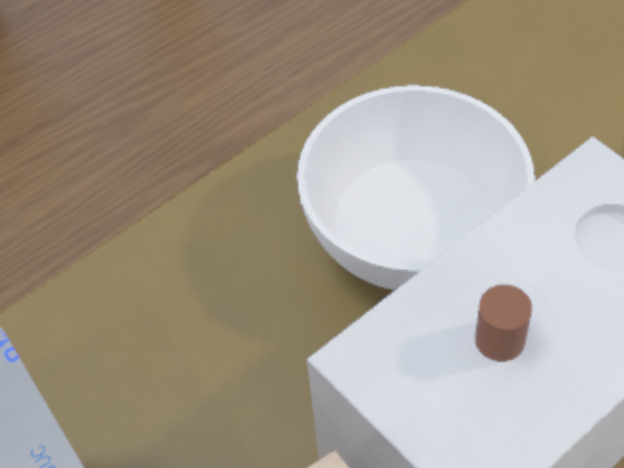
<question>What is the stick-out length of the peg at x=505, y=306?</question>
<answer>about 2 centimetres</answer>
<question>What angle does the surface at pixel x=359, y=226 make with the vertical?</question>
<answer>about 90 deg</answer>
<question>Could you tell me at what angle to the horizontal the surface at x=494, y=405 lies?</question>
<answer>about 0 deg</answer>
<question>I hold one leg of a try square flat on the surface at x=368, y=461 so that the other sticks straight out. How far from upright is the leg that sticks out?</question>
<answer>about 90 deg</answer>
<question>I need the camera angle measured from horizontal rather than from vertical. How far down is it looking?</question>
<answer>about 54 deg</answer>
